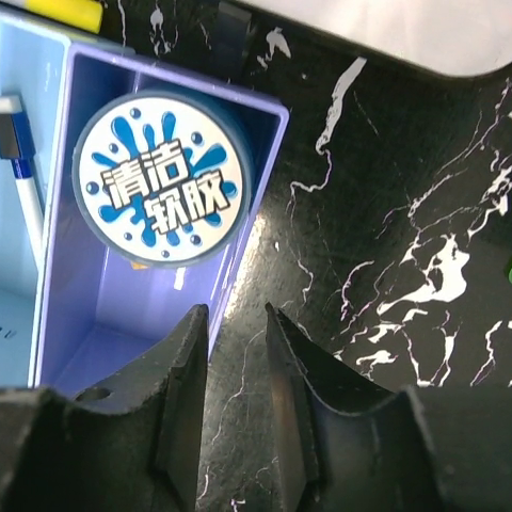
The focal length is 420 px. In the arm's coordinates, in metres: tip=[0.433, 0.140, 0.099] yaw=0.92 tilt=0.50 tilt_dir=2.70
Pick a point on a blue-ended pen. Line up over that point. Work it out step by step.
Blue-ended pen: pixel (9, 122)
Going straight down, the gripper lands at: (254, 237)
Offset right in the image ≈ -0.120 m
Offset up in the image ≈ 0.062 m
Image right, in the arm's axes = (cos(yaw), sin(yaw)) = (cos(0.92), sin(0.92)) = (0.606, 0.796)
Image up, in the arm's axes = (-sin(yaw), cos(yaw)) = (-0.796, 0.606)
Move = offset right × image right + offset up × image up = -0.120 × (0.606, 0.796) + 0.062 × (-0.796, 0.606) = (-0.122, -0.058) m
Target = tip + move = (0.433, 0.140) + (-0.122, -0.058) = (0.311, 0.082) m
Distance to move = √((-0.122)² + (-0.058)²) = 0.135 m
Lined up before the move (within 0.02 m)? 0.135 ≥ 0.02, so no
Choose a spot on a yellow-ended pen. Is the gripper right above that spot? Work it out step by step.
Yellow-ended pen: pixel (82, 15)
Going straight down, the gripper lands at: (254, 237)
Offset right in the image ≈ -0.076 m
Offset up in the image ≈ 0.107 m
Image right, in the arm's axes = (cos(yaw), sin(yaw)) = (cos(0.92), sin(0.92)) = (0.606, 0.796)
Image up, in the arm's axes = (-sin(yaw), cos(yaw)) = (-0.796, 0.606)
Move = offset right × image right + offset up × image up = -0.076 × (0.606, 0.796) + 0.107 × (-0.796, 0.606) = (-0.131, 0.004) m
Target = tip + move = (0.433, 0.140) + (-0.131, 0.004) = (0.302, 0.144) m
Distance to move = √((-0.131)² + 0.004²) = 0.131 m
Lined up (within 0.02 m)? 0.131 ≥ 0.02, so no
